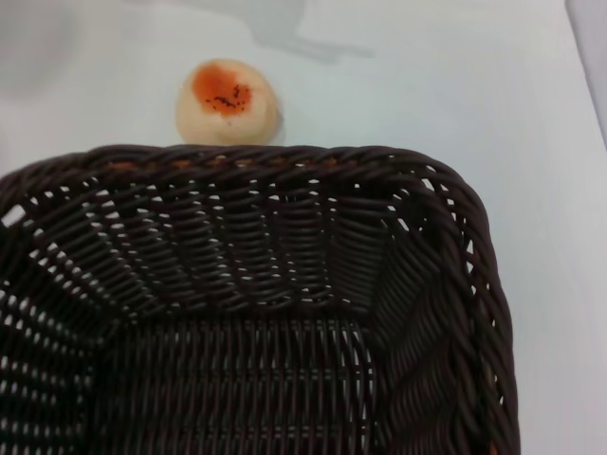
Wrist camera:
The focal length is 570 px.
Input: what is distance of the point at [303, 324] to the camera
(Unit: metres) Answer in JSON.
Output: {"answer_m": 0.368}
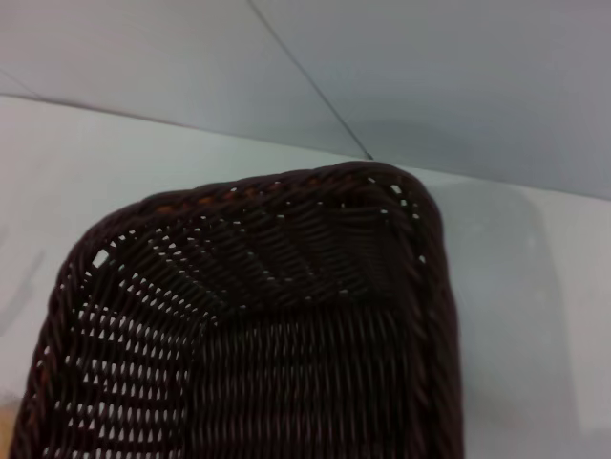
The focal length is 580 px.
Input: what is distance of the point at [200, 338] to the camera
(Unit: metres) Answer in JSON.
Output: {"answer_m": 0.460}
